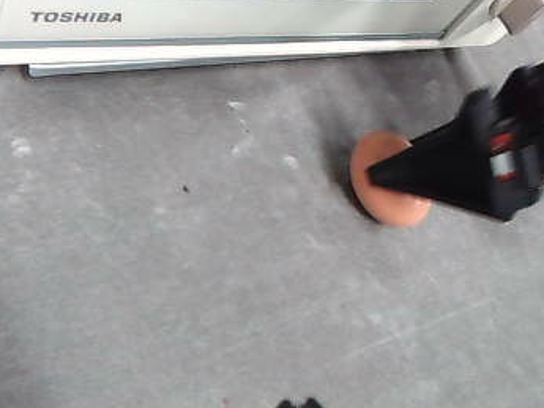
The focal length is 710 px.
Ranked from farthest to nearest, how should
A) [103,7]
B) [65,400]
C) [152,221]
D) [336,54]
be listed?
[336,54]
[152,221]
[103,7]
[65,400]

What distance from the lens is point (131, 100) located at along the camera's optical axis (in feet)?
1.256

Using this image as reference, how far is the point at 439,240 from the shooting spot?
0.440 metres

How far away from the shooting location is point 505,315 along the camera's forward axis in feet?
1.428

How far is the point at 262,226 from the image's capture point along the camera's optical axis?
0.381 m

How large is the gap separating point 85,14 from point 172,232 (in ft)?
0.348

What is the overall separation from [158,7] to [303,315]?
6.48 inches

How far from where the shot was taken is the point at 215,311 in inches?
13.47

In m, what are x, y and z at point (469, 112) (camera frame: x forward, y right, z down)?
(0.360, 0.099, -0.046)

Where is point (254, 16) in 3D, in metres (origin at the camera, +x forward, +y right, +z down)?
(0.374, -0.009, -0.096)

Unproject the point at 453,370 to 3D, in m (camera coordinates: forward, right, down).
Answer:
(0.394, 0.102, 0.094)

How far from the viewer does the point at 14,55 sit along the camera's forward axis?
32.3 cm

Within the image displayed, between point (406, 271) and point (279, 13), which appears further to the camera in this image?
point (406, 271)

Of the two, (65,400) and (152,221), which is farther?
(152,221)

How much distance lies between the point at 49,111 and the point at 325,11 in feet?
0.507

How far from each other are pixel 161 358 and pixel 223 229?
0.079 m

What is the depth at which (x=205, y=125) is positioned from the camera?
397mm

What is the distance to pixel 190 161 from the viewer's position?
380mm

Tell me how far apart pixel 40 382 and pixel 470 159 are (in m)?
0.225

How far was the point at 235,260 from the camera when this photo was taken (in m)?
0.362

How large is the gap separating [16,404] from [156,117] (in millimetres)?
166

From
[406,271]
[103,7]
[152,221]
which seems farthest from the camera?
[406,271]

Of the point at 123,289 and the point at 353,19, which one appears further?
the point at 353,19
